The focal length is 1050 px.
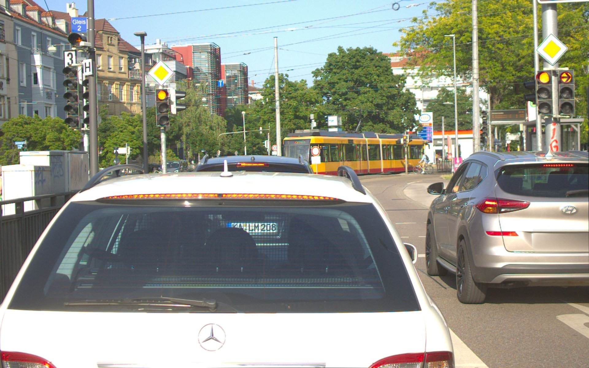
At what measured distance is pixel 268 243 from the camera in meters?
3.56

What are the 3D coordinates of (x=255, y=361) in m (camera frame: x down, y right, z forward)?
(0.56, -0.12, 3.28)

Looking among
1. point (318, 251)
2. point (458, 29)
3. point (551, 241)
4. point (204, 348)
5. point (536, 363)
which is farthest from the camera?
point (458, 29)

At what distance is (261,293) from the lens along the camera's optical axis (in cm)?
347

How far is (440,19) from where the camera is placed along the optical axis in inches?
2769

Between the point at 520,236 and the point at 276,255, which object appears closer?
the point at 276,255

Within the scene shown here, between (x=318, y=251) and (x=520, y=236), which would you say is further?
(x=520, y=236)

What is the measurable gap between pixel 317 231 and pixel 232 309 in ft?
1.55

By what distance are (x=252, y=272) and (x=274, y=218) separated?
0.77 feet

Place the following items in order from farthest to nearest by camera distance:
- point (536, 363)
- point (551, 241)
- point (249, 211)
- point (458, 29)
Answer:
point (458, 29) > point (551, 241) > point (536, 363) > point (249, 211)

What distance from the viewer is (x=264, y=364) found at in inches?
130

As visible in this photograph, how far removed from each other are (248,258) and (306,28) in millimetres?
55985

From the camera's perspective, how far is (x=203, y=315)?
10.9ft

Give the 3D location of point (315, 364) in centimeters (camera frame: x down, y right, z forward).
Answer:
(58, 7, 332)

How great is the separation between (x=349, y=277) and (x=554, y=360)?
4.98 meters

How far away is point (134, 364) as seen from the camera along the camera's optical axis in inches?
131

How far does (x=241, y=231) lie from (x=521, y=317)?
721 centimetres

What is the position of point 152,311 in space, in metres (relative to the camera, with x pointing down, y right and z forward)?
(0.41, -0.44, 3.26)

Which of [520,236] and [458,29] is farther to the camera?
[458,29]

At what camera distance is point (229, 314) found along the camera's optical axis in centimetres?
335

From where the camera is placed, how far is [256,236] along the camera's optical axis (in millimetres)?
3723

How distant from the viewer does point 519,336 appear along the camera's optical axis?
9584mm

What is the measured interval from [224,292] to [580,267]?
7682mm
